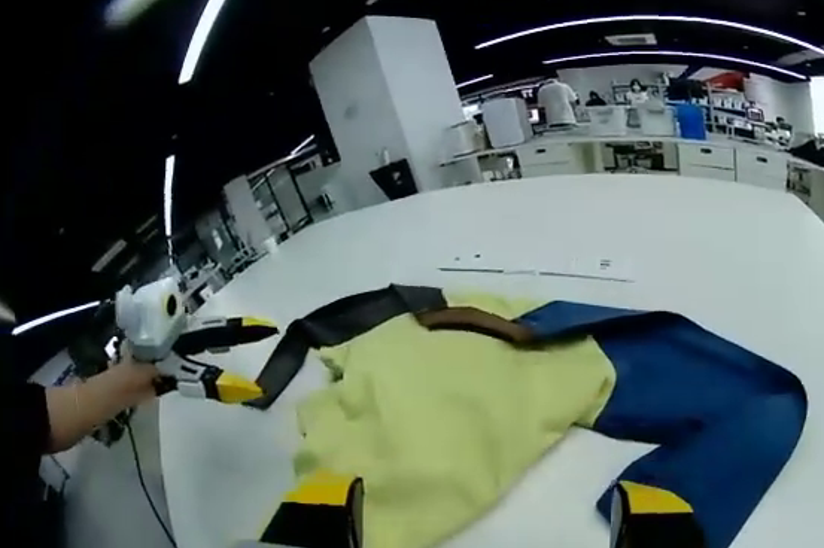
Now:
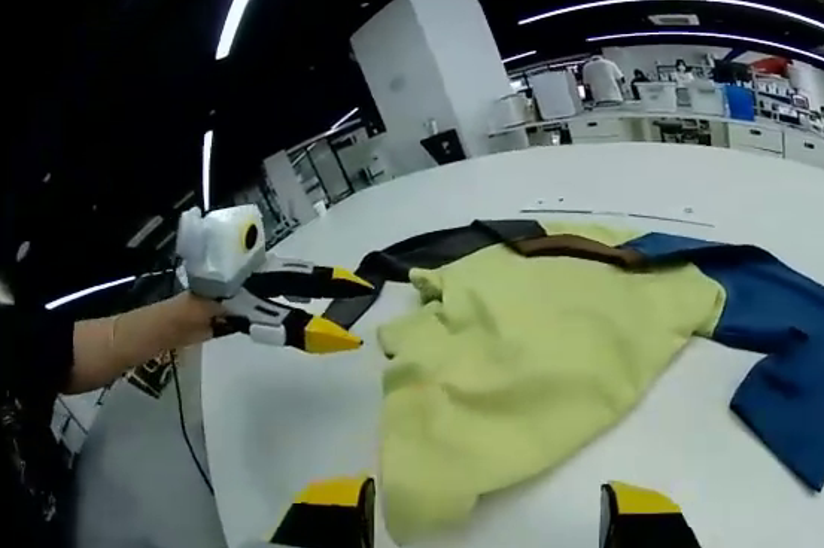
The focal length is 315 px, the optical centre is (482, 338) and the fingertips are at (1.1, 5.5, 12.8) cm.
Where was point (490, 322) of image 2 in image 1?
[379, 411]
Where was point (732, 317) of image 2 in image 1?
[619, 405]
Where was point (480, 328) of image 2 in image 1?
[373, 415]
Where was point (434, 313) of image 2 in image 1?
[337, 394]
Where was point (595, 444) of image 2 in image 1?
[450, 541]
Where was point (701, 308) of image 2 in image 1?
[583, 397]
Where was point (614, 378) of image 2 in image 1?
[479, 476]
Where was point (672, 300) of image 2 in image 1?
[554, 386]
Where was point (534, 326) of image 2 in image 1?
[418, 415]
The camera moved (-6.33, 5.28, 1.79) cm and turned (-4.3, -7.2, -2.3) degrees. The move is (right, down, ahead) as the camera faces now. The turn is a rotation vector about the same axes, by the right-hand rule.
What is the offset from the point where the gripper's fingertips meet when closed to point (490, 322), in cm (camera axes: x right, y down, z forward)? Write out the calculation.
Match in image 1: (379, 411)
Lens distortion: too large to triangulate
Estimated depth ≈ 24.0 cm
Right of the camera = (x - centre x) * depth / focal length = (490 - 482) * 24.0 / 315 = 0.6 cm
Down from the camera = (y - centre y) * depth / focal length = (322 - 338) * 24.0 / 315 = -1.2 cm
From the fingertips = (right, down, depth) - fingertips = (0.6, -1.2, 24.0) - (1.1, 5.5, 12.8) = (-0.5, -6.7, 11.2) cm
Between the fingers? no
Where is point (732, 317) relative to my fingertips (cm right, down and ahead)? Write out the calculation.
Match in image 1: (619, 405)
Lens distortion: too large to triangulate
Estimated depth ≈ 18.1 cm
Right of the camera ≈ 18.7 cm
Down from the camera ≈ -1.5 cm
From the fingertips = (right, down, depth) - fingertips = (18.7, -1.5, 18.1) - (1.1, 5.5, 12.8) = (17.6, -7.0, 5.3) cm
Between the fingers? no
